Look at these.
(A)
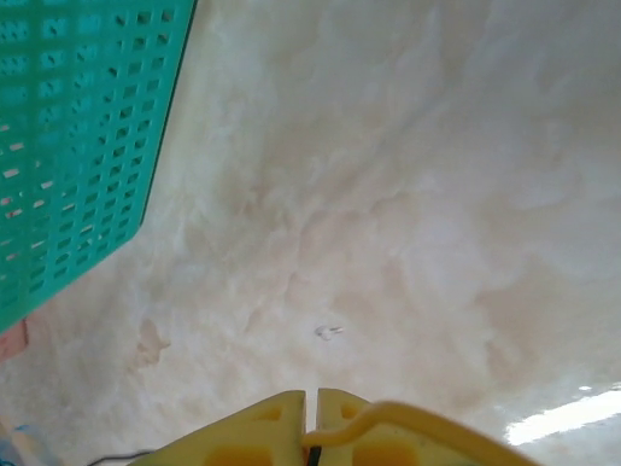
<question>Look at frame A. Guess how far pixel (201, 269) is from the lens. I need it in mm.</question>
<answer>261 millimetres</answer>
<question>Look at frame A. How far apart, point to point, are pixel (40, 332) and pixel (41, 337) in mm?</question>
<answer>5 millimetres</answer>
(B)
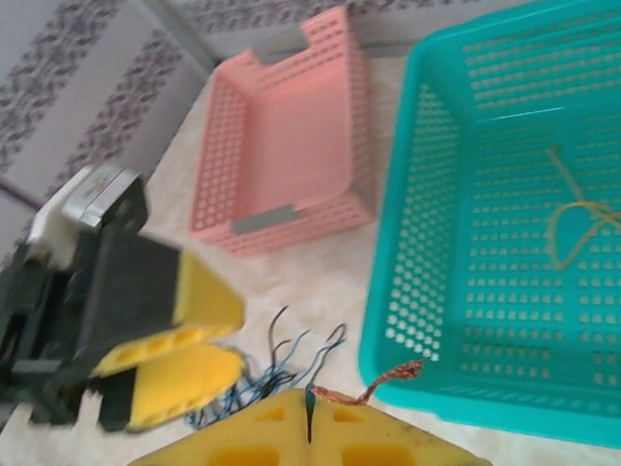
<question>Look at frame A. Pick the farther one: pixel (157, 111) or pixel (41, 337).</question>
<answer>pixel (41, 337)</answer>
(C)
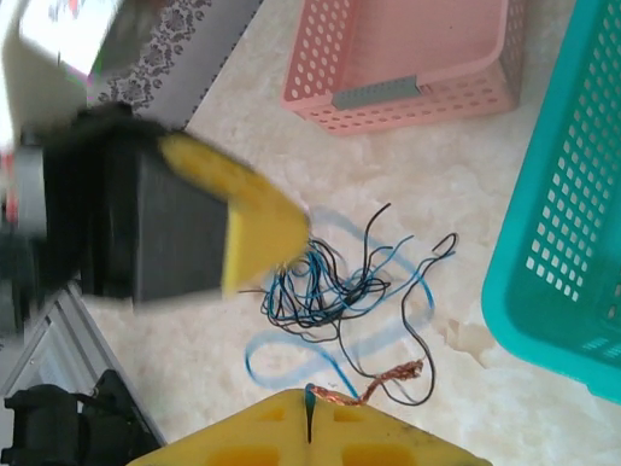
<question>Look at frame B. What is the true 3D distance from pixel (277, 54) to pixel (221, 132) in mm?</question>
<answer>134 millimetres</answer>
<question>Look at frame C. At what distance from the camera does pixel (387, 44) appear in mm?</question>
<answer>510 millimetres</answer>
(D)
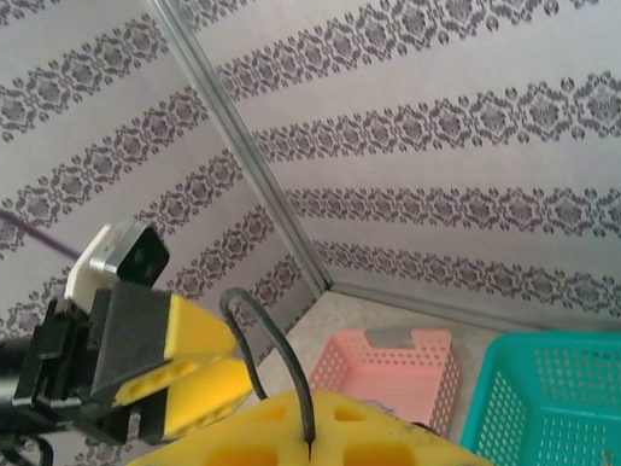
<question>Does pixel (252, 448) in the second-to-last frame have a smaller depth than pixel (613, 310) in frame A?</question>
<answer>yes</answer>
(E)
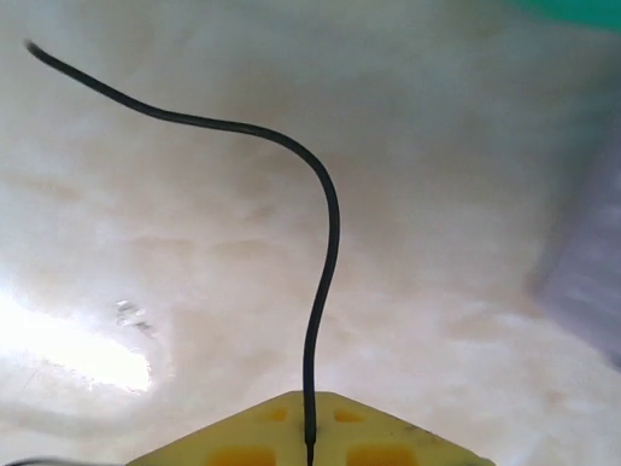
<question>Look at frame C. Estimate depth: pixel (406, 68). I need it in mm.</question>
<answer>484 millimetres</answer>
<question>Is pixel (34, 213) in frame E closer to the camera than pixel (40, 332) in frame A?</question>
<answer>yes</answer>
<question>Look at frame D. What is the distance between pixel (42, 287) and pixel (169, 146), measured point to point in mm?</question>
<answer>317 millimetres</answer>
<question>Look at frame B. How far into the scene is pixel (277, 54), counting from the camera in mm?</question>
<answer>660 millimetres</answer>
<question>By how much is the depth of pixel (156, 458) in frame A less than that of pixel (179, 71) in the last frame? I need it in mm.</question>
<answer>76 millimetres</answer>
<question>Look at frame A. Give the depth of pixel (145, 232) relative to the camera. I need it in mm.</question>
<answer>286 millimetres</answer>
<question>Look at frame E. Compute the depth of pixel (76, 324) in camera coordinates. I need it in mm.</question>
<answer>151 millimetres</answer>
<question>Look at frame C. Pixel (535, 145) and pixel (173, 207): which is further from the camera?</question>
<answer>pixel (535, 145)</answer>
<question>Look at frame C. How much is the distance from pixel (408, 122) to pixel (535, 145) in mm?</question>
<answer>189 millimetres</answer>
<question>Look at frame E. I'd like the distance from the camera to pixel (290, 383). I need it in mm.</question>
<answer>180 millimetres</answer>
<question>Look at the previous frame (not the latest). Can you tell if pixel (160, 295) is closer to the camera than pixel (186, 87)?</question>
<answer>yes</answer>
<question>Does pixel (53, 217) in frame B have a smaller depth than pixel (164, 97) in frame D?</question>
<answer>yes</answer>
